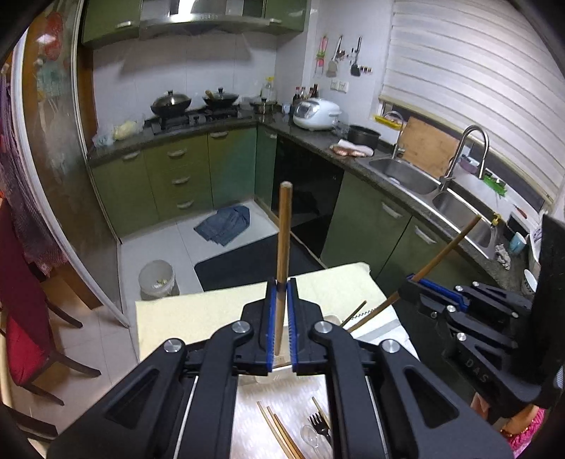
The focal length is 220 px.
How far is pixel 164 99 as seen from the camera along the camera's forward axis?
3.840 feet

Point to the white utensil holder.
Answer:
(332,320)

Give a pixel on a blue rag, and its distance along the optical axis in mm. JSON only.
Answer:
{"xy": [224, 224], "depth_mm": 1756}

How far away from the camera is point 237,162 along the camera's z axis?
5.413 feet

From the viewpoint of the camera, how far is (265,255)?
1.55 metres

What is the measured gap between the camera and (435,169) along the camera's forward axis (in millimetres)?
993

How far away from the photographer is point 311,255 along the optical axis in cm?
153.2

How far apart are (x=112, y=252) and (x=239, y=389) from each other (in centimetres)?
145.9

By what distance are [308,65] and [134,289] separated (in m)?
2.22

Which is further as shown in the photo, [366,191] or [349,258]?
[349,258]

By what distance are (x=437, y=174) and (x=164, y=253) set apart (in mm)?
1914

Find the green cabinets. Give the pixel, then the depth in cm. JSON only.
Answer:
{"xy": [371, 226], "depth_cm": 97.7}

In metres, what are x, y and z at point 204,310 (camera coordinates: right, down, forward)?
(-0.174, 0.180, 0.455)

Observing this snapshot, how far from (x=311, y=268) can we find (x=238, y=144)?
1.07 meters

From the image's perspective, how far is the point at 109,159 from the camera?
103.0cm

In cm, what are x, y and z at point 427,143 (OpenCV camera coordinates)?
(88.8, -53.3, 100.7)

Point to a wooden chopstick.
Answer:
[283,233]

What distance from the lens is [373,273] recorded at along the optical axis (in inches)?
41.43

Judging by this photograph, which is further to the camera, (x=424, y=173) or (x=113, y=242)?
(x=113, y=242)

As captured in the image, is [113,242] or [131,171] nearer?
[131,171]

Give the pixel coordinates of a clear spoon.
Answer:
(309,436)

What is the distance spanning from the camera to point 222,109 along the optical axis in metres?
1.50

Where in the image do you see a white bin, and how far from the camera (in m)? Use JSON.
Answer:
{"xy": [157, 279], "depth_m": 1.163}
